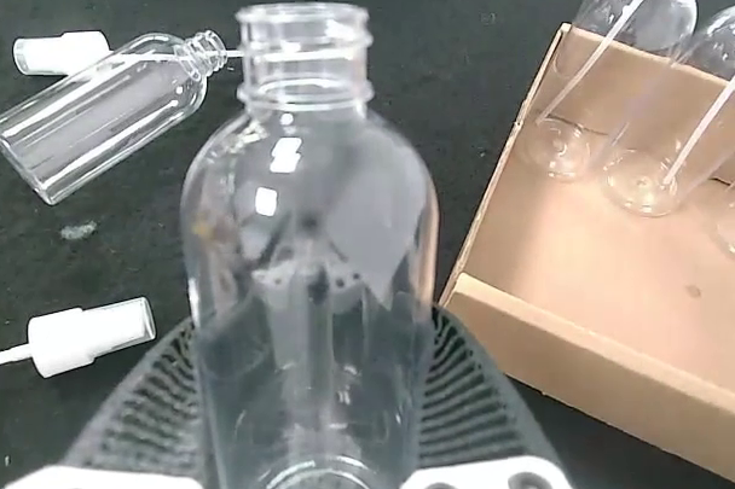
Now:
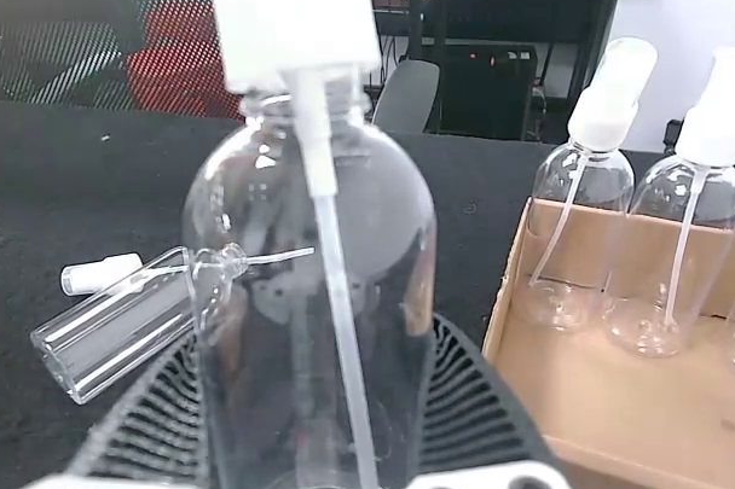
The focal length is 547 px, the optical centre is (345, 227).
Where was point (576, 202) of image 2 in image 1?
[617, 39]
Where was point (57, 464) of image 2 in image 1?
[31, 262]
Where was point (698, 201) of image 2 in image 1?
out of view
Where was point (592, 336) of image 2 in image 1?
[587, 186]
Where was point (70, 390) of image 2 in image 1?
[37, 189]
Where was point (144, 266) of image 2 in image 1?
[112, 52]
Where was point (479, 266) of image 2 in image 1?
[486, 93]
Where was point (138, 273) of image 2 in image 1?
[106, 61]
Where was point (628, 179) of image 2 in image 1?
[688, 25]
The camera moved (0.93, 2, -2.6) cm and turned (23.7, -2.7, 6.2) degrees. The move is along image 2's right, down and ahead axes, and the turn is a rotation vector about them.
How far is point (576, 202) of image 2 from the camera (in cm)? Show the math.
Match in image 1: (617, 39)
Lens distortion: small
Corrected for the turn = (617, 39) rotated by (-23.7, 2.7, -6.2) degrees = (623, 242)
Shift in x = 623 - 576 = 47 px
Pixels from centre = 623 - 345 = 278 px
Depth = (focal length * move right - pixels from centre * move ahead) / shift = (547 * 0.93 - 278 * (-2.6)) / 47 = (508.71 - (-722.8)) / 47 = 1231.51 / 47 = 26.2 cm
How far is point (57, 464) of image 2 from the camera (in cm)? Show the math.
Match in image 1: (31, 262)
Lens distortion: small
Corrected for the turn = (31, 262) rotated by (-23.7, 2.7, -6.2) degrees = (44, 544)
Shift in y = 544 - 464 = 80 px
Pixels from centre = 544 - 227 = 317 px
Depth = (focal length * move down - pixels from centre * move ahead) / shift = (547 * 2 - 317 * (-2.6)) / 80 = (1094 - (-824.2)) / 80 = 1918.2 / 80 = 24.0 cm
